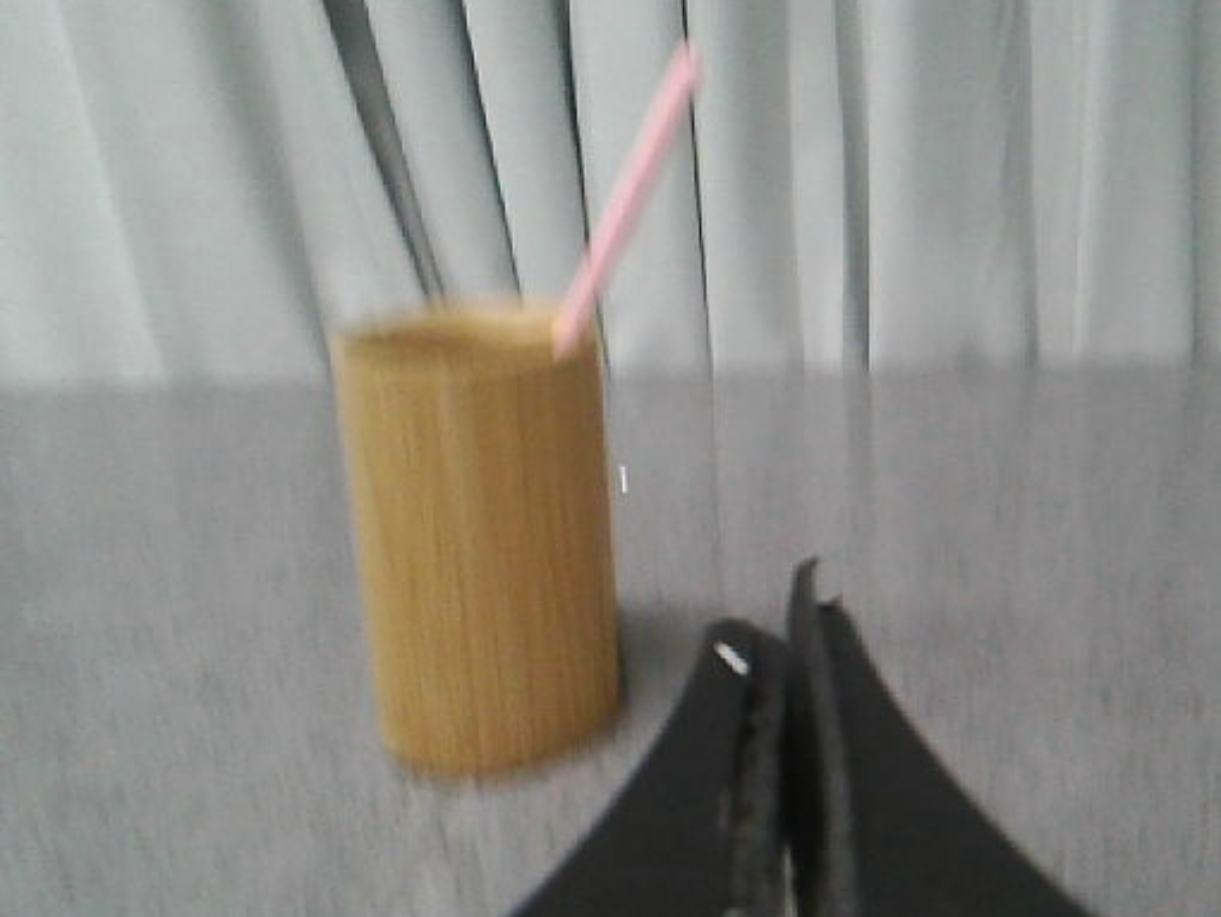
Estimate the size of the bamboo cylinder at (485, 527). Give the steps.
Real span ≈ 15.2 cm
Opposite edges: (459, 307), (514, 764)
Span in the image = sqrt((514 - 459)^2 + (764 - 307)^2) = 460 px
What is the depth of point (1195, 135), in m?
0.743
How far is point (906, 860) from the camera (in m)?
0.072
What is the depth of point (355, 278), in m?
0.794
